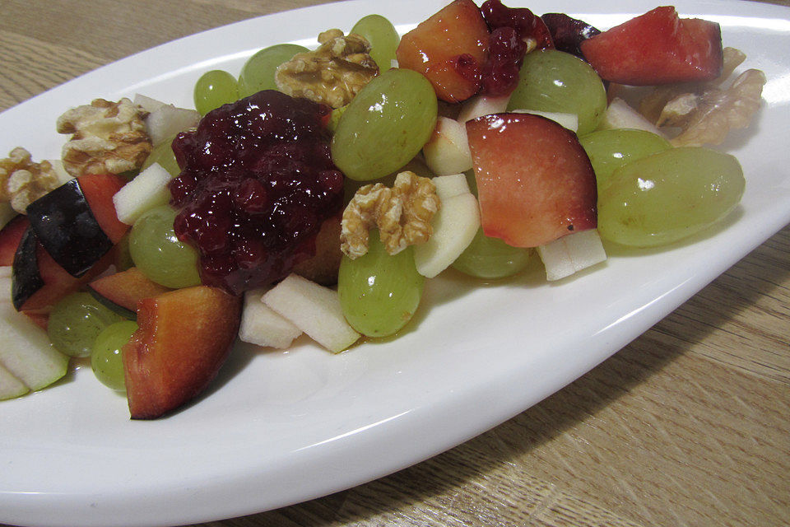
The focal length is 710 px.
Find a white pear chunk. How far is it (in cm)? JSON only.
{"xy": [448, 226], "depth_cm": 13.7}
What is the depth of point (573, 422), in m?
0.135
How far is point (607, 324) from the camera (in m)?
0.119
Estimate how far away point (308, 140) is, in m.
0.143
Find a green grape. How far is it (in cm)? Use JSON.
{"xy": [669, 196], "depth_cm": 13.0}
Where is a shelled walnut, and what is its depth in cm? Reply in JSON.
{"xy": [707, 104], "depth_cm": 15.6}
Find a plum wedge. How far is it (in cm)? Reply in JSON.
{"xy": [531, 179], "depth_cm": 13.2}
